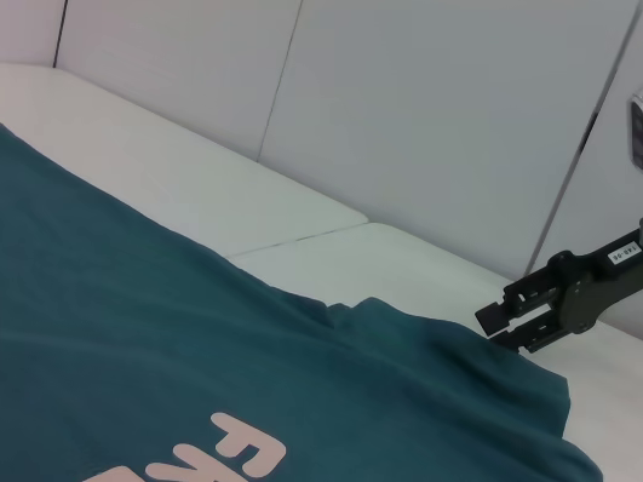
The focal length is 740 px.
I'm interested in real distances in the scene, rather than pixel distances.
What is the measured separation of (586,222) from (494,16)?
0.810 ft

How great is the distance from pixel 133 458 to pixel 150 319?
0.483 ft

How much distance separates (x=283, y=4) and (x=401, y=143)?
24.1cm

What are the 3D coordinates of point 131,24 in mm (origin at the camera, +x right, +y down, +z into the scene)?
(-273, -312, 1065)

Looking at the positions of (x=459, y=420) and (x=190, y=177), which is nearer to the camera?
(x=459, y=420)

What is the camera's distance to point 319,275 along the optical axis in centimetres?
67.5

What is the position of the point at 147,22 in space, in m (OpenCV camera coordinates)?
(-0.247, -0.311, 1.051)

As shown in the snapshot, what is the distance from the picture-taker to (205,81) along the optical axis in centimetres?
102.2

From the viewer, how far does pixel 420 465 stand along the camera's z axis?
432 millimetres

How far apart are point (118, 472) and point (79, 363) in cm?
9.3

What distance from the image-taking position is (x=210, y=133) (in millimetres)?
1033

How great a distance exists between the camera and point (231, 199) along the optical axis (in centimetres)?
80.9

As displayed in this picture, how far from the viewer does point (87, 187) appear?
69.3 centimetres

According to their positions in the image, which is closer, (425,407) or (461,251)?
(425,407)

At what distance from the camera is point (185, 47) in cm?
102.8

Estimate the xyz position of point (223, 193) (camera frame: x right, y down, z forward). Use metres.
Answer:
(-0.109, -0.053, 0.818)

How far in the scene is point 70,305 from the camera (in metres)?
0.488

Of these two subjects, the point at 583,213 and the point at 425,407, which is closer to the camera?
the point at 425,407

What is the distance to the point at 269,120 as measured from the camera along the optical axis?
98.1 centimetres

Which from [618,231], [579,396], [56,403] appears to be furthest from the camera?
[618,231]

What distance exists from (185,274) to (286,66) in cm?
45.4

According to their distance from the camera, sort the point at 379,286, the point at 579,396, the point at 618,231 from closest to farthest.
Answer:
the point at 579,396 → the point at 379,286 → the point at 618,231

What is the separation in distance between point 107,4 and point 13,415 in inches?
33.22
